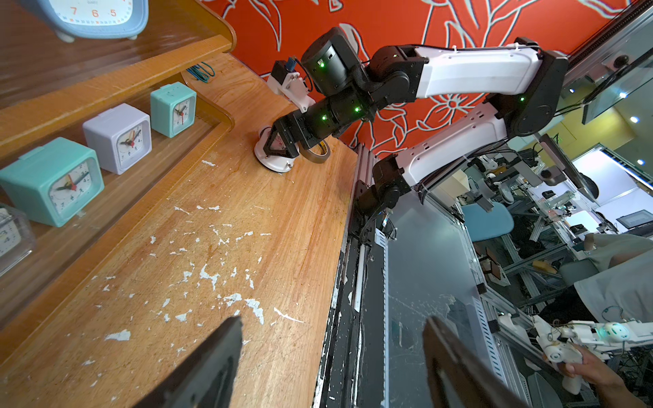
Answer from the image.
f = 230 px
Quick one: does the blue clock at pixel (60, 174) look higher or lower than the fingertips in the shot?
higher
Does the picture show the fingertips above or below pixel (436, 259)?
below
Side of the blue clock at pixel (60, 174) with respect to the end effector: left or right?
left
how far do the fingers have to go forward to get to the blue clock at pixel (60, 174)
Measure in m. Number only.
0.132
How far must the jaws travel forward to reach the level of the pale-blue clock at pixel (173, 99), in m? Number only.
0.293
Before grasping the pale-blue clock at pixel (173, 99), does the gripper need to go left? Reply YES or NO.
YES
